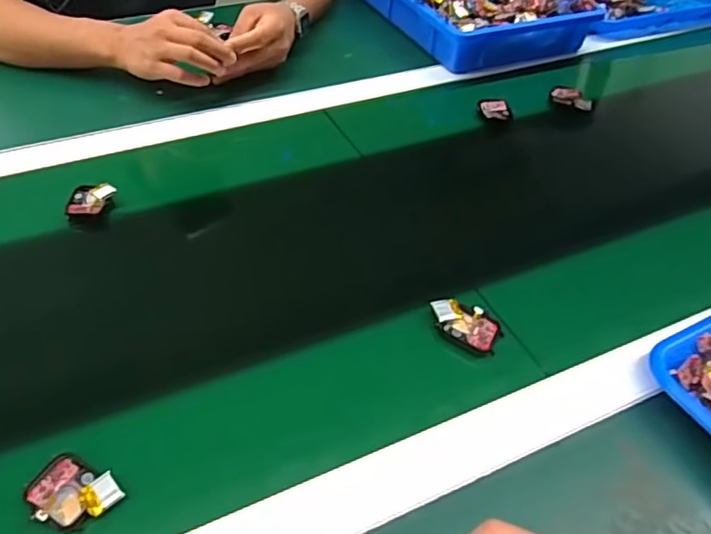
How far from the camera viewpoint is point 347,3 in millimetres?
907

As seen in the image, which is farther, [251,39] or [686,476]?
[251,39]

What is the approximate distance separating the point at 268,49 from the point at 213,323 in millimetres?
483

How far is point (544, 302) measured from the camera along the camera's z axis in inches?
28.83

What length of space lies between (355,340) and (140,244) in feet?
1.848

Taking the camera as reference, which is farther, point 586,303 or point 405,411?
point 586,303

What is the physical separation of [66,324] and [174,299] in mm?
171

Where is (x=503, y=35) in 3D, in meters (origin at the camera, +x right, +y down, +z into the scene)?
(0.188, -0.299, 0.745)

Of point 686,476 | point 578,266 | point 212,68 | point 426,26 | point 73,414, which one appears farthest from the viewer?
point 73,414

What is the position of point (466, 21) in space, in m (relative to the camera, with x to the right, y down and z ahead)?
(0.146, -0.328, 0.767)

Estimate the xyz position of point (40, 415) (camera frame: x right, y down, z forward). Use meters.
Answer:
(-0.462, 0.216, 0.827)

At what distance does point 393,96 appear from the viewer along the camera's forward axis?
786mm

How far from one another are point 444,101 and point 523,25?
0.134 metres

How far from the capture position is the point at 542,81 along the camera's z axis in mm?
753

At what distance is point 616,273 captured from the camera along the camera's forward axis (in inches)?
26.74

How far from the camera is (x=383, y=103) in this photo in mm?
800

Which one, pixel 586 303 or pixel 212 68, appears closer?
pixel 212 68

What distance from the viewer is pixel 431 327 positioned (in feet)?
1.616

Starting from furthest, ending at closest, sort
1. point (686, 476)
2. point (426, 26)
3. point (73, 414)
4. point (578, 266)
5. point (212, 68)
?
point (73, 414) → point (426, 26) → point (578, 266) → point (212, 68) → point (686, 476)

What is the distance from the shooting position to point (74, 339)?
0.861 m

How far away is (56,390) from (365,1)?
2.527 ft

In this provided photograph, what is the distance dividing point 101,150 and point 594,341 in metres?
0.613

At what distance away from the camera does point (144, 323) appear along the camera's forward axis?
924 millimetres
